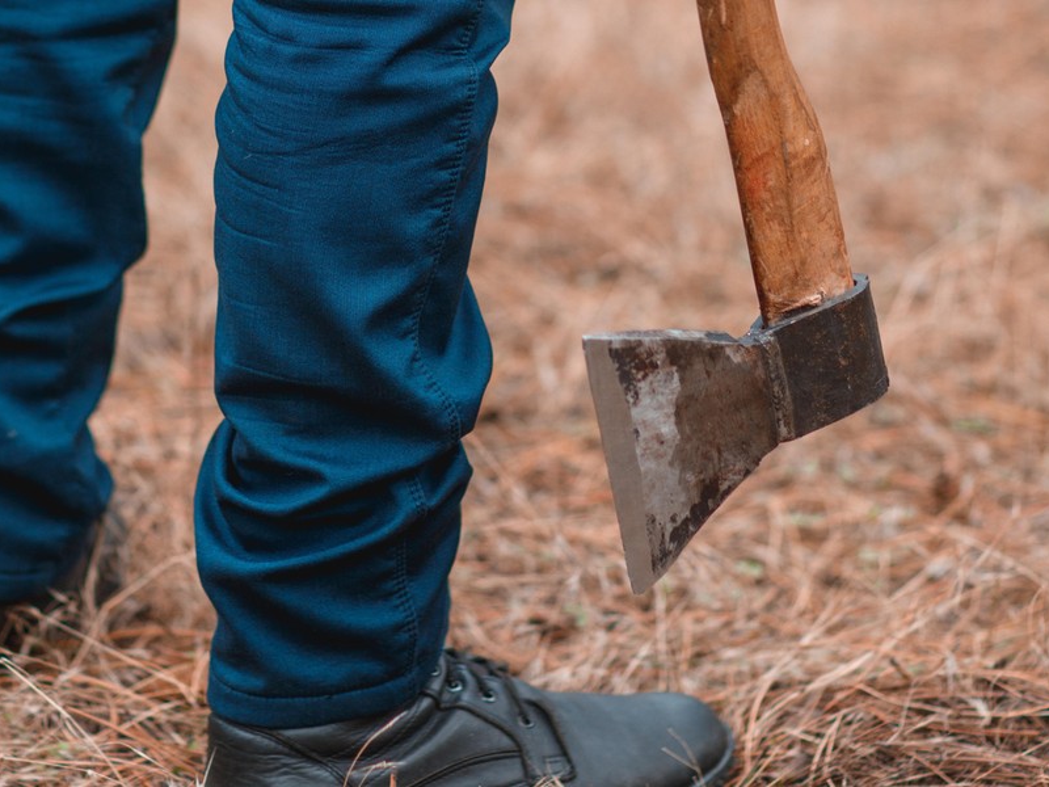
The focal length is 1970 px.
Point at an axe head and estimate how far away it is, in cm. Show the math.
Position in the image: (720, 411)
Edges: (614, 483), (871, 310)
Apparent size = sqrt((871 - 614)^2 + (483 - 310)^2) = 310 px
Real size: about 16.2 cm
Depth = focal length * real size / apparent size = 1970 * 16.2 / 310 = 102.9 cm
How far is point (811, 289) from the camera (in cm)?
104.3
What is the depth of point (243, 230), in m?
1.009
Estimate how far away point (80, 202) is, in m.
1.217
